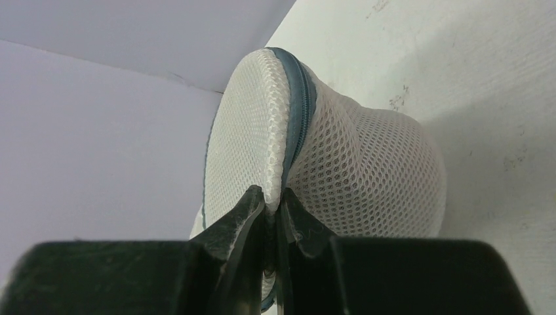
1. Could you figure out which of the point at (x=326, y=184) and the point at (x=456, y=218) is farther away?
the point at (x=456, y=218)
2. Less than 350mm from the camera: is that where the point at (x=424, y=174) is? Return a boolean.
true
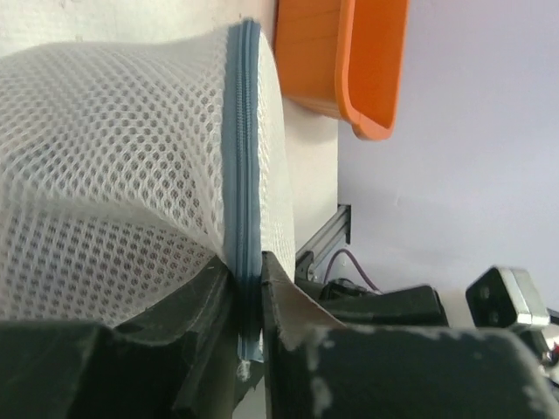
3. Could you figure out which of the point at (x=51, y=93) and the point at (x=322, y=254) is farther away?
the point at (x=322, y=254)
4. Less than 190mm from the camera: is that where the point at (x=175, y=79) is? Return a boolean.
true
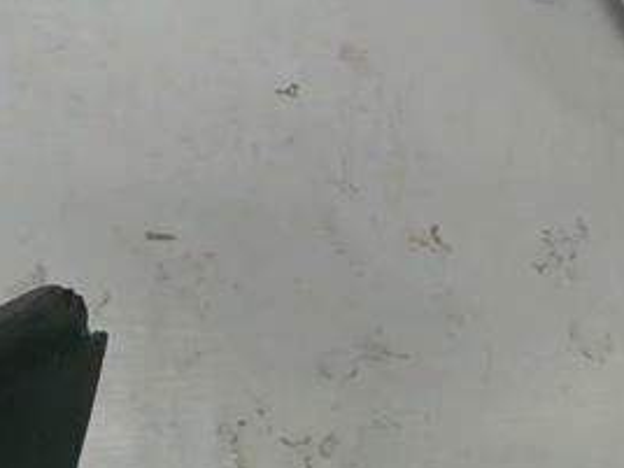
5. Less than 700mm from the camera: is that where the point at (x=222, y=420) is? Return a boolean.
true
